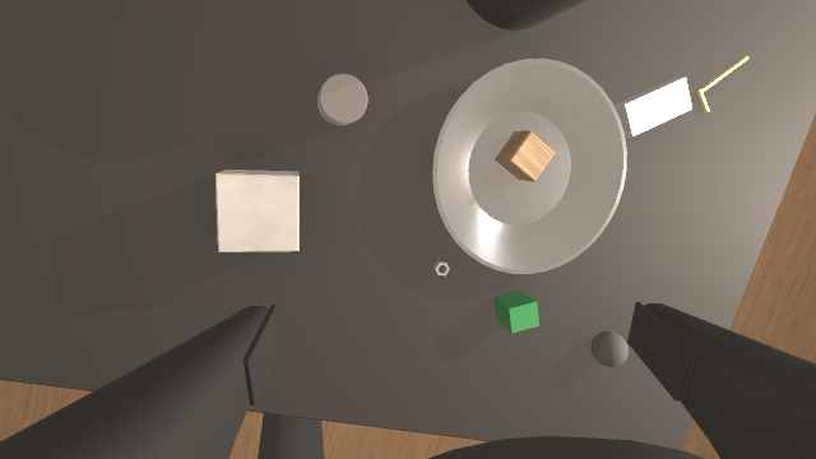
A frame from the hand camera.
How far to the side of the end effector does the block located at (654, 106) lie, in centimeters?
Right 17.4 centimeters.
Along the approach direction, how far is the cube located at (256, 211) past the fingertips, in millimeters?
123 millimeters.
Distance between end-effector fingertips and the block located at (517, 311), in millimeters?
201 millimeters.
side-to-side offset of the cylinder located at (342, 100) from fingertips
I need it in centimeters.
Left 5.0 centimeters.
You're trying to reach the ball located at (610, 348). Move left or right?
Right.
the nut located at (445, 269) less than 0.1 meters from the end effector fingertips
No.
